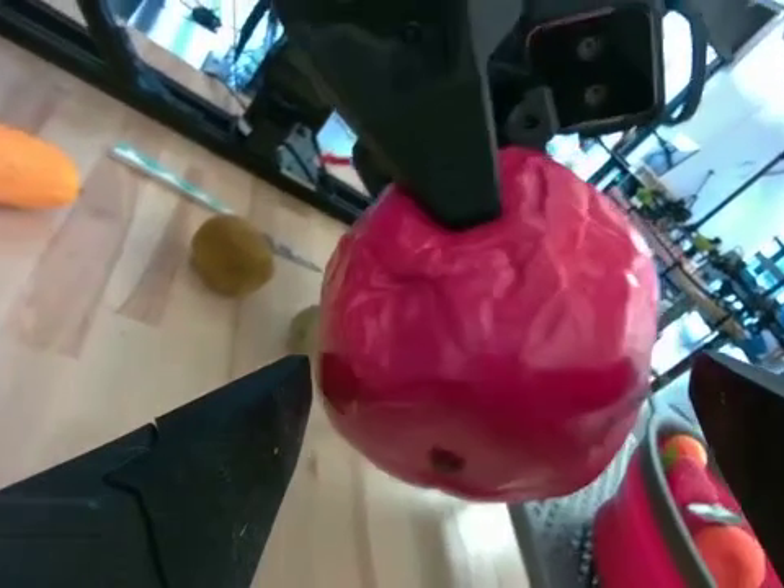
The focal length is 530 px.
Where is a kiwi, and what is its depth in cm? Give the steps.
Location: (232, 262)
Endpoints: (200, 227), (260, 287)
Apparent span = sqrt((260 - 200)**2 + (287 - 227)**2) = 85 px
Actual span ~ 7.0 cm
Distance = focal length * actual span / apparent span = 530 * 7.0 / 85 = 43.6 cm
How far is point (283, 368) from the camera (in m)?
0.098
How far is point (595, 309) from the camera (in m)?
0.098
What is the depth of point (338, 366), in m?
0.105
